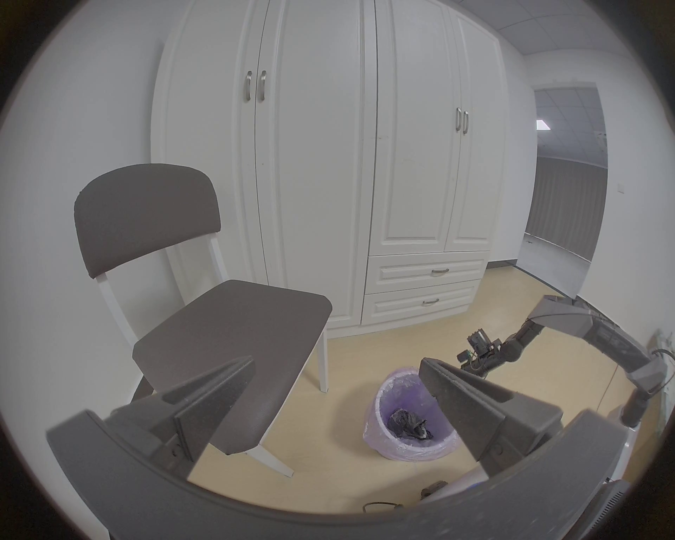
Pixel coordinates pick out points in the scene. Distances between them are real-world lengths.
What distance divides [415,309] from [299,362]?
2.635 feet

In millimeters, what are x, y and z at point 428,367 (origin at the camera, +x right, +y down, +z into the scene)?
(48, 51, 82)

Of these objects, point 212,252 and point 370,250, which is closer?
point 212,252

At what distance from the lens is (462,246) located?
2.665 ft

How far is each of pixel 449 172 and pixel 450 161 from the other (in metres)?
0.049

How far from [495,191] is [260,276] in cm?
120.8

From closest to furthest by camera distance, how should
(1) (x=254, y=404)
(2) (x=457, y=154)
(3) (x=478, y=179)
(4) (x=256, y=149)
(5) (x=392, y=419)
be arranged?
(1) (x=254, y=404), (5) (x=392, y=419), (4) (x=256, y=149), (2) (x=457, y=154), (3) (x=478, y=179)

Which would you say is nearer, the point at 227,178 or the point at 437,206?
the point at 227,178

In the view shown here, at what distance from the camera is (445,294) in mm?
930

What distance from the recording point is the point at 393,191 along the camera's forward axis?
631 millimetres

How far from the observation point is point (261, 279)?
677 mm

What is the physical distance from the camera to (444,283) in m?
0.888

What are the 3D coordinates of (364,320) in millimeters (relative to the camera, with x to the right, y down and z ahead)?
(135, 247, 878)

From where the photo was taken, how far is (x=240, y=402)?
0.208 metres

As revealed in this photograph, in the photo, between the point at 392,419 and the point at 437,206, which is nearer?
the point at 392,419

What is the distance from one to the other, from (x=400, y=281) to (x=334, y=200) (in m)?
0.474

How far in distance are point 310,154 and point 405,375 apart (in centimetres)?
73.4

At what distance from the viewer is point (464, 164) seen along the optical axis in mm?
627

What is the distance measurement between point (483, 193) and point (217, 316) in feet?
3.846

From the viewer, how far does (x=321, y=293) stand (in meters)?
0.757

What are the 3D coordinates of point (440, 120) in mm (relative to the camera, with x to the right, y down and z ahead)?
(410, -599, 529)

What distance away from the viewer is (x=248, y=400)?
211 millimetres

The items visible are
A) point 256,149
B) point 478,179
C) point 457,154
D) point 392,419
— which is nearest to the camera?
point 392,419
